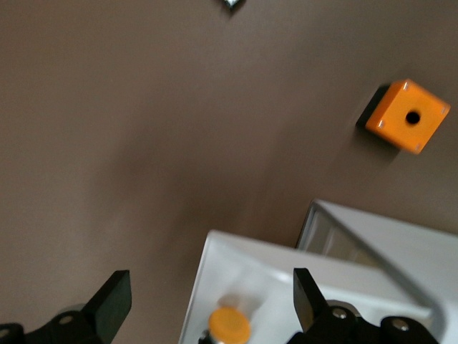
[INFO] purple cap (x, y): not found
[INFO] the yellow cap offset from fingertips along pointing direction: 2.5 inches
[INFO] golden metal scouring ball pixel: not in the image
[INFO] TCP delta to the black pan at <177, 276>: no black pan visible
